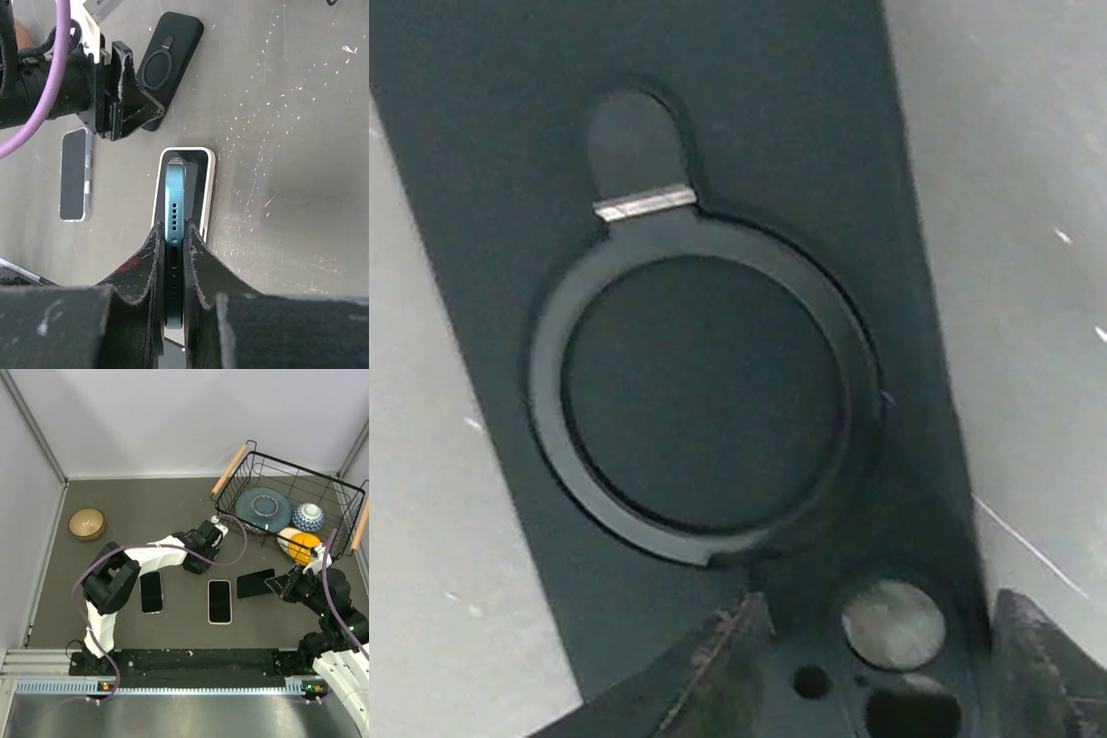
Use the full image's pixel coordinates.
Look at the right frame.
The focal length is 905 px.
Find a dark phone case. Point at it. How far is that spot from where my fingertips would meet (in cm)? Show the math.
Where the fingertips would meet: at (878, 618), depth ≈ 14.9 cm
Dark phone case: at (699, 397), depth ≈ 14.1 cm
Ahead = object depth - fingertip depth = 14.1 - 14.9 = -0.8 cm
Right of the fingertips ≈ -2.8 cm
Down from the fingertips ≈ -3.5 cm
Straight-line distance = √(ahead² + right² + down²) = √((-0.8)² + (-2.8)² + (-3.5)²) = 4.6 cm
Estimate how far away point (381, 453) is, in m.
0.161
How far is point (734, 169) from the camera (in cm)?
12.8
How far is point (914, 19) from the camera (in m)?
0.129
